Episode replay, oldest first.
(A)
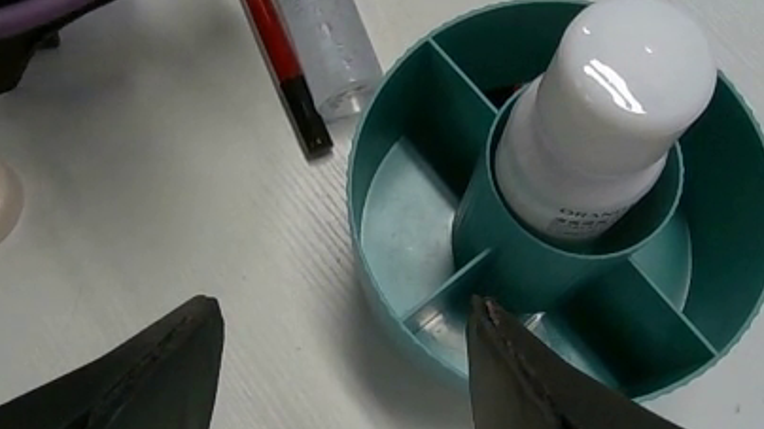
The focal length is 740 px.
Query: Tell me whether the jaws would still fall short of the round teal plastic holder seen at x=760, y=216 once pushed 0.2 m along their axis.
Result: no
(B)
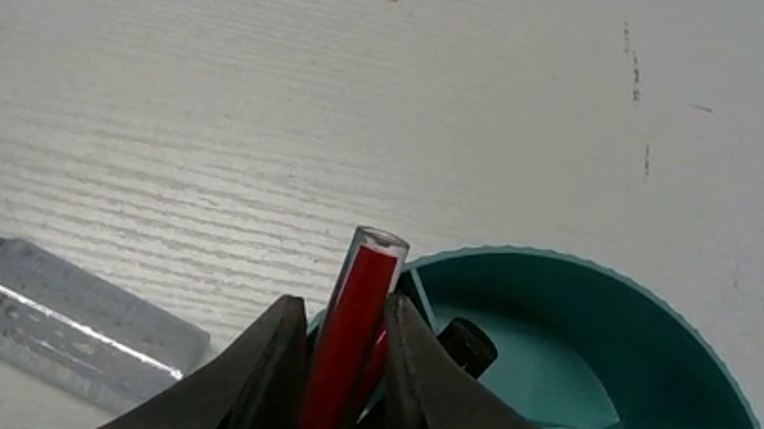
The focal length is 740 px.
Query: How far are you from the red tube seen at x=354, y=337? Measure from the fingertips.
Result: 0.020 m
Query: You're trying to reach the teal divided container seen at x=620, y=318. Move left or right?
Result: right
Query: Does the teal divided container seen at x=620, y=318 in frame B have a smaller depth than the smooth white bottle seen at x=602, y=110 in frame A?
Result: no
